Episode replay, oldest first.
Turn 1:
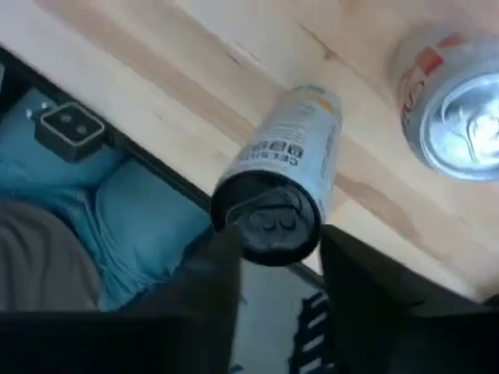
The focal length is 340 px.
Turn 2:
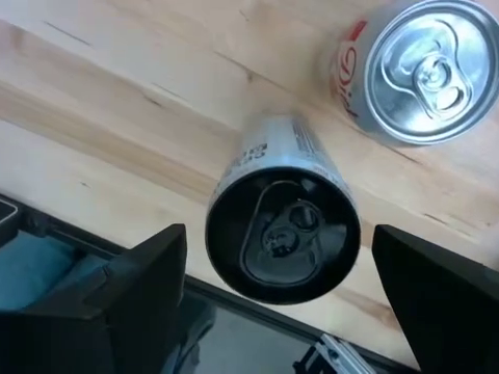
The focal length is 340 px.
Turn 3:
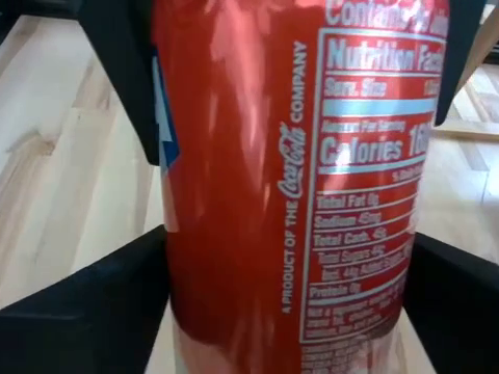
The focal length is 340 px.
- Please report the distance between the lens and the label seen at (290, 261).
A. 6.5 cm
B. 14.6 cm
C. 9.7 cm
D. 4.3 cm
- A. 6.5 cm
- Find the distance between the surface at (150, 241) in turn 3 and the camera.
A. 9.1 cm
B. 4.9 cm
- A. 9.1 cm
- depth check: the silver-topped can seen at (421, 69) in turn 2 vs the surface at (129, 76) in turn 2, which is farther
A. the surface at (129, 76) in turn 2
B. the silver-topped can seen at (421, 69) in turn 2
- A. the surface at (129, 76) in turn 2
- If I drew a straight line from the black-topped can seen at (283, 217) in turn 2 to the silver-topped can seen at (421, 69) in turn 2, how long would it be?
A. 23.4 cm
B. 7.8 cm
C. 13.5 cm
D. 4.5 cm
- B. 7.8 cm
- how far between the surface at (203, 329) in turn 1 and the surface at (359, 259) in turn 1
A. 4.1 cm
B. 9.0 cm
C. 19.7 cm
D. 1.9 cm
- A. 4.1 cm
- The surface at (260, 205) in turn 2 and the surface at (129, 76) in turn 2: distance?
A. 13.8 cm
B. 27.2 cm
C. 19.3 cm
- C. 19.3 cm
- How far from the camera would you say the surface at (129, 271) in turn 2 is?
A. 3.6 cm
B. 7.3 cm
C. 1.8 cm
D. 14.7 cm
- B. 7.3 cm
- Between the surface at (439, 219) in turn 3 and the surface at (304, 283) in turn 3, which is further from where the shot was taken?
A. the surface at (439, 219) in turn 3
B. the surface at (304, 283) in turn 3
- A. the surface at (439, 219) in turn 3
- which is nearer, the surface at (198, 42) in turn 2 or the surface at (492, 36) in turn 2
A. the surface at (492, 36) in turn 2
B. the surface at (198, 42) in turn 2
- A. the surface at (492, 36) in turn 2
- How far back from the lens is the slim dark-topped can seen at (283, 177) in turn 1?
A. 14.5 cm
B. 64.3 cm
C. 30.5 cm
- A. 14.5 cm
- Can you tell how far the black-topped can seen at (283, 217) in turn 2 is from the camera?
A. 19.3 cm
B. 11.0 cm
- B. 11.0 cm
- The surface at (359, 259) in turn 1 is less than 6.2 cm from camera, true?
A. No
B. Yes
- A. No
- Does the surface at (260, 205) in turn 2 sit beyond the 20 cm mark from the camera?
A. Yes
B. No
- B. No
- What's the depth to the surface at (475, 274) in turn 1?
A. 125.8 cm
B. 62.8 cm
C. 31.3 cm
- C. 31.3 cm
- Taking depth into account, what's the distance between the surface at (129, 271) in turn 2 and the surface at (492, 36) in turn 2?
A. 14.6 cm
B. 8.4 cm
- A. 14.6 cm
